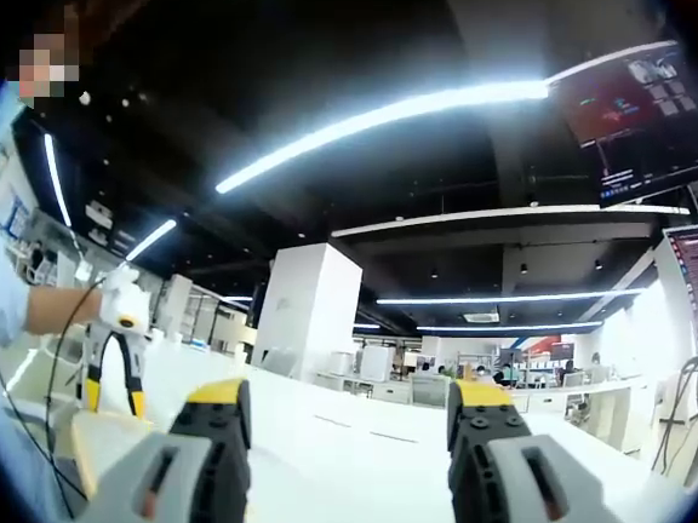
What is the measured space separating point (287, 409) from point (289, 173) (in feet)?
9.28

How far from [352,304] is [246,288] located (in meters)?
2.77

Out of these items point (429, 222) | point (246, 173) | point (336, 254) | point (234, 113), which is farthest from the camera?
point (336, 254)

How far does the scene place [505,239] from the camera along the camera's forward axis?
2.92 metres

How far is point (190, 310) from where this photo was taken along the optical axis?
4885 mm

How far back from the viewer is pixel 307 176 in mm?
2958

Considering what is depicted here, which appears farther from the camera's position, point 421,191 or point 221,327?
point 221,327

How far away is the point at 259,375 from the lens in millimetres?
1229

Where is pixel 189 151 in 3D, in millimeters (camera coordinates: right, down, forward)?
(-2068, -1461, 2629)

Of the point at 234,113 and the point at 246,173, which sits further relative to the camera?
the point at 246,173

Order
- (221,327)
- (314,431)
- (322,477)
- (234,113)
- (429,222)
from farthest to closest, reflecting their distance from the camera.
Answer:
(221,327), (429,222), (234,113), (314,431), (322,477)

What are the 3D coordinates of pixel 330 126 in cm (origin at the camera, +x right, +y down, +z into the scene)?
(-15.7, -113.9, 192.7)

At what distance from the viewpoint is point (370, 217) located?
11.354ft

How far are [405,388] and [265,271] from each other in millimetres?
3624

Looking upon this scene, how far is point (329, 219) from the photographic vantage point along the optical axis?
3.63 m

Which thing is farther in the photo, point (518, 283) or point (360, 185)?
point (518, 283)

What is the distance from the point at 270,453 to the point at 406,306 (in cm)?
494.8

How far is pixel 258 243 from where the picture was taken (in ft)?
13.97

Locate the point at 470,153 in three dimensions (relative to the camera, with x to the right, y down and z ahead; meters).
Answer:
(1.246, -1.133, 2.245)

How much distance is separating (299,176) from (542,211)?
9.277 ft

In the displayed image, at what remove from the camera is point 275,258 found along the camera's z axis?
444.0cm

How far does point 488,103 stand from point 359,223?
7.588 feet

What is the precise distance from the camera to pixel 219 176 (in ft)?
9.95
